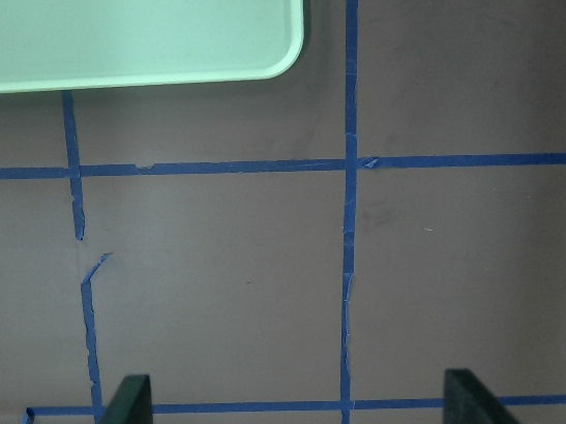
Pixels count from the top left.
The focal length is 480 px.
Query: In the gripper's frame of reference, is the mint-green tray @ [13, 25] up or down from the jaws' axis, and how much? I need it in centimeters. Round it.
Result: Up: 19 cm.
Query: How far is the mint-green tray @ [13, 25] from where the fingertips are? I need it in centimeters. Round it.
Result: About 38 cm.
